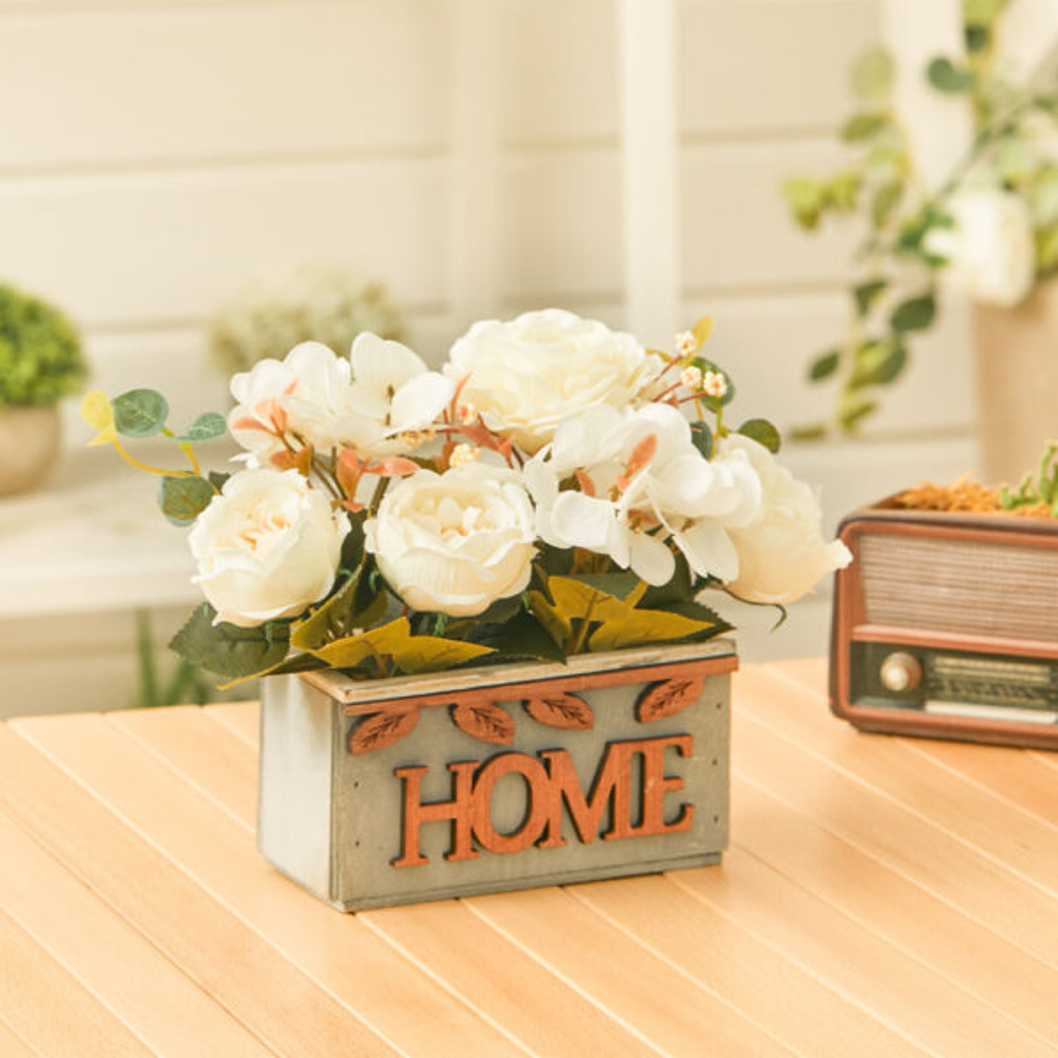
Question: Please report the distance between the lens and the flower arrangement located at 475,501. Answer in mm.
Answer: Approximately 1110 mm.

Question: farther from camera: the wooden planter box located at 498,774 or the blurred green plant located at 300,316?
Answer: The farther one is the blurred green plant.

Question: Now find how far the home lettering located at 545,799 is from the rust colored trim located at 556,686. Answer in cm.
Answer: roughly 4.4 cm

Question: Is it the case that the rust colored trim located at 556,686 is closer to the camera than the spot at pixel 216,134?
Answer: yep

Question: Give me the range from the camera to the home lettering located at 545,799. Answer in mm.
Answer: 1161 mm from the camera.

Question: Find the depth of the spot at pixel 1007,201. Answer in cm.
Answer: 233.4 cm.

